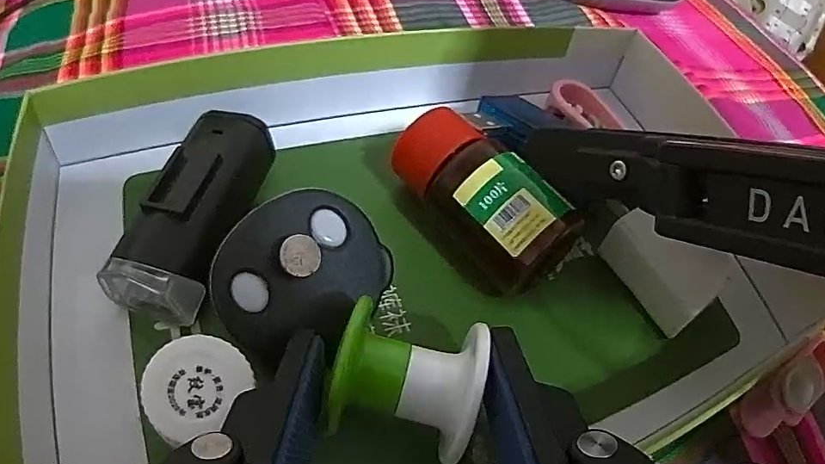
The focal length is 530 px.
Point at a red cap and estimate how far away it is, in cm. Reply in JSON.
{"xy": [439, 133], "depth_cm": 15.2}
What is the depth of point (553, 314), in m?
0.151
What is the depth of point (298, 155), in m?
0.176
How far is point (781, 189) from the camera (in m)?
0.067
